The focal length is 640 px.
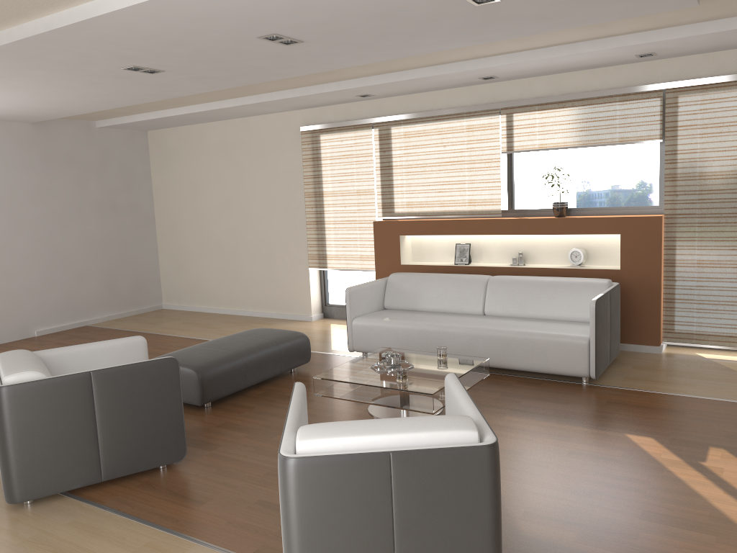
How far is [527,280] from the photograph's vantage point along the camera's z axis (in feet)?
18.4

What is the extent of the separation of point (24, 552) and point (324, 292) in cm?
525

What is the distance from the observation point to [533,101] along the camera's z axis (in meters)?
5.95

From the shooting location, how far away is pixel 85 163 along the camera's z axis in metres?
8.11

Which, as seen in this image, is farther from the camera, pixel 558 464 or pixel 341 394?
pixel 341 394

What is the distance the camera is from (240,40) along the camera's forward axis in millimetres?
4070

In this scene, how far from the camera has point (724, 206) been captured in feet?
17.2

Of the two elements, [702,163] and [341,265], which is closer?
[702,163]

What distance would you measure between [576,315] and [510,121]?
2016 mm

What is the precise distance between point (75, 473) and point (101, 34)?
2.49 m

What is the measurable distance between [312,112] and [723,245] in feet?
14.6

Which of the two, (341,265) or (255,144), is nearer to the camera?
(341,265)

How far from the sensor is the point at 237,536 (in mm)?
2891

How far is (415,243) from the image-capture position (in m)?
7.03

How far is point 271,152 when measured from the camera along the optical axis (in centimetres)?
776

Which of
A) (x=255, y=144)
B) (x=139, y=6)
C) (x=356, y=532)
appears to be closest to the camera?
(x=356, y=532)

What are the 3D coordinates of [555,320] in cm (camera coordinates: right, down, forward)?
(159, 37, 543)

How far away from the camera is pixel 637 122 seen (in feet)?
18.1

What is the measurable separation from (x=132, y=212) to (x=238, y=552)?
686 cm

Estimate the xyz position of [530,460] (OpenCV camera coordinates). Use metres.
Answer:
(0.90, 1.02, 3.54)

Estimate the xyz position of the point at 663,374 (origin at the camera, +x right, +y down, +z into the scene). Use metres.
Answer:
(2.30, 0.77, 4.98)

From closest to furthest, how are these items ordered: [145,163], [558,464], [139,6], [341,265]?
1. [139,6]
2. [558,464]
3. [341,265]
4. [145,163]

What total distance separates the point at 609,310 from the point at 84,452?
3.84 metres
